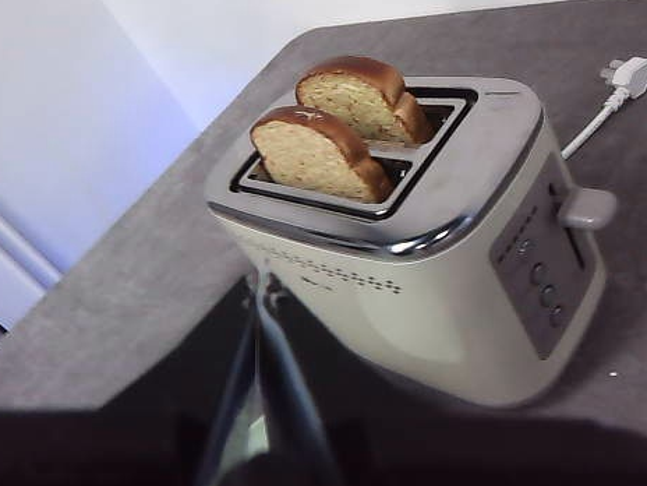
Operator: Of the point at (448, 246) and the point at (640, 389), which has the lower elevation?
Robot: point at (640, 389)
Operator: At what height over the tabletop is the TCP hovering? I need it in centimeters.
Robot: 33.8
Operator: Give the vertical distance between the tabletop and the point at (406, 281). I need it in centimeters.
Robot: 15.4
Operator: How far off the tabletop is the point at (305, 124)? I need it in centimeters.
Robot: 22.2
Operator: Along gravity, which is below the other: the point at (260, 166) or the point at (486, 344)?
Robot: point at (486, 344)
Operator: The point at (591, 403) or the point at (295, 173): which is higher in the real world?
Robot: point at (295, 173)
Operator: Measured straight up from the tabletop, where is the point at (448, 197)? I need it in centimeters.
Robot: 18.2
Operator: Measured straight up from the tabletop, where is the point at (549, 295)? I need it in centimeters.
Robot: 8.0
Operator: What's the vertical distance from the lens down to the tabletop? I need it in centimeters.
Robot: 41.9
